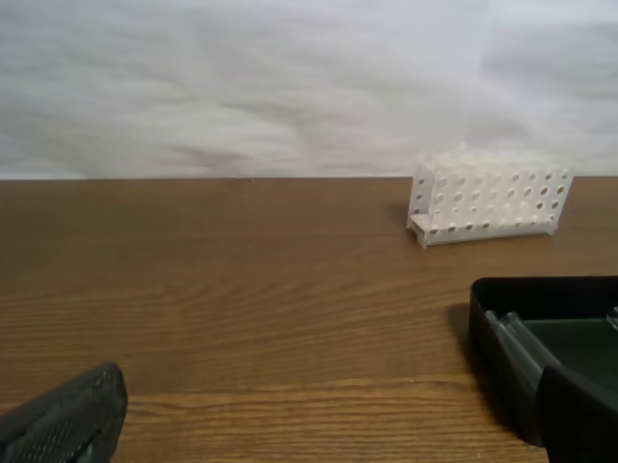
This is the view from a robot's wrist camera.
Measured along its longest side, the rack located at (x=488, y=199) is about 183mm.
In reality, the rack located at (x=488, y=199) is 96mm wide.
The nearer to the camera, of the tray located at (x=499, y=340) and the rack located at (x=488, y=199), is the tray.
